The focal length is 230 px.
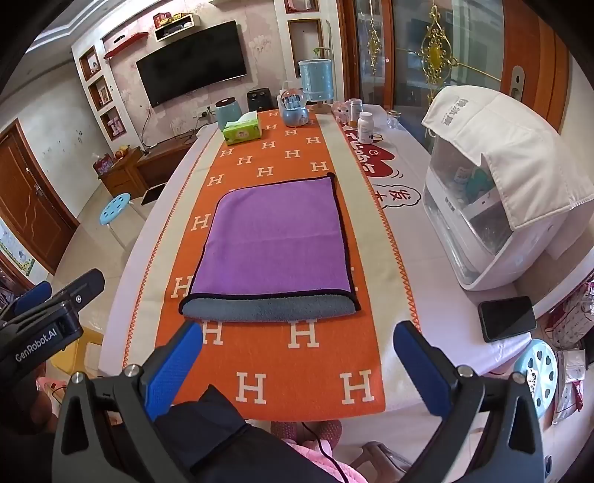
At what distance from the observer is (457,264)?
33.5 centimetres

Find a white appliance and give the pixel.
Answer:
[493, 207]

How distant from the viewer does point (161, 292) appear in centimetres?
39.4

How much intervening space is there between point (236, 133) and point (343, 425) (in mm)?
1259

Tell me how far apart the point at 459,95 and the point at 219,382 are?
0.585m

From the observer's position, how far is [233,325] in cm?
34.1

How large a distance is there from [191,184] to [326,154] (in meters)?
0.418

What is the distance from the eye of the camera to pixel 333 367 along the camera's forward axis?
28.7 cm

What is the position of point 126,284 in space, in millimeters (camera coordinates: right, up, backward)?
(-401, -68, -417)

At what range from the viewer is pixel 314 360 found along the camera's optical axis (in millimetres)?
297

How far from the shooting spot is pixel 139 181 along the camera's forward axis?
2.002m

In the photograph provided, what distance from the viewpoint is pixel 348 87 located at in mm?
1343

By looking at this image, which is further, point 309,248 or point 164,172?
point 164,172

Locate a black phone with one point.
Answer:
(506, 317)

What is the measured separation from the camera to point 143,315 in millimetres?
365

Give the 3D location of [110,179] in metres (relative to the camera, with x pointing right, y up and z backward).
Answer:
(-2.141, 0.864, -1.812)

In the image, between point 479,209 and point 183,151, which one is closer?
point 479,209

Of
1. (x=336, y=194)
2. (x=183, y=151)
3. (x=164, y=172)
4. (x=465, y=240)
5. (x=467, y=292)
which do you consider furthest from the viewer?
(x=164, y=172)

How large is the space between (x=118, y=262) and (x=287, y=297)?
1968 mm
